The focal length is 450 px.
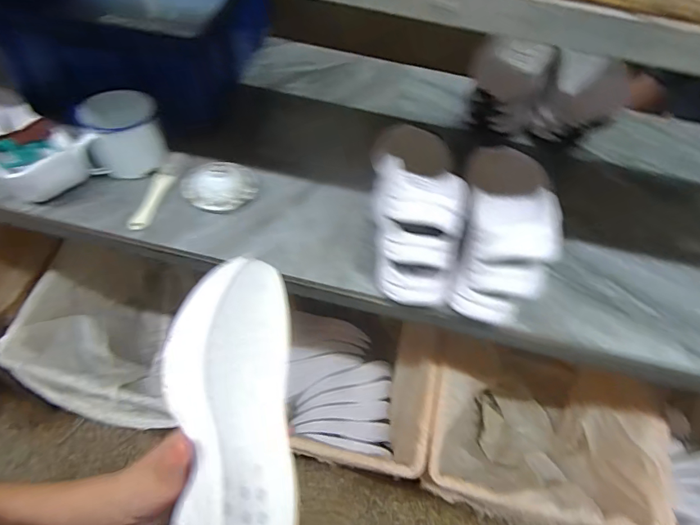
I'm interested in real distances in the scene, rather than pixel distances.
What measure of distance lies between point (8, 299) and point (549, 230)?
1.272m

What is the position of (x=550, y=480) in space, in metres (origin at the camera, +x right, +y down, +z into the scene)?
(0.455, 0.496, 1.011)

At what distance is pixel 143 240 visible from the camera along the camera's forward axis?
25.14 inches

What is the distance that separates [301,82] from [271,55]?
14.6 cm

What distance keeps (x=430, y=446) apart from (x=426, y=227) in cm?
58.0

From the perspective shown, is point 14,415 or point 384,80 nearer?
point 384,80

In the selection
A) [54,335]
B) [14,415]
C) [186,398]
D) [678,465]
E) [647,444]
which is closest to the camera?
[186,398]

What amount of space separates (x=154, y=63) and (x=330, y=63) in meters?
0.390

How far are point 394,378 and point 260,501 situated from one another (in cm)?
93.4

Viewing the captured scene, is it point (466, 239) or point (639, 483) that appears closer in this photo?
point (466, 239)

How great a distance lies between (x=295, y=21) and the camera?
3.285 feet

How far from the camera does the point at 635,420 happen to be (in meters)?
0.957

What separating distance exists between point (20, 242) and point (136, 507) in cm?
112.9

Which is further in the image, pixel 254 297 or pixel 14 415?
pixel 14 415

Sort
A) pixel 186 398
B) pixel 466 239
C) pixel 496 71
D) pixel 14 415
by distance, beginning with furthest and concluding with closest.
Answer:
pixel 14 415 > pixel 496 71 > pixel 466 239 > pixel 186 398

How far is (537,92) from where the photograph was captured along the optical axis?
0.847 metres

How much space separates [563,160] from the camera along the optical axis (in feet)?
2.750

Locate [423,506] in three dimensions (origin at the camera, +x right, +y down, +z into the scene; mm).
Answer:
(218, 724, 1318)

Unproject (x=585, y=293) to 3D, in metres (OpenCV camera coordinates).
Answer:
(0.339, 0.044, 0.641)

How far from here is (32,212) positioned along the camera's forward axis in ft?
2.122

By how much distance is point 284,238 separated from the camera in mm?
662

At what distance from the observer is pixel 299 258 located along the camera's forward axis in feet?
2.091

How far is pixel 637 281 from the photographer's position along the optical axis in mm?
674
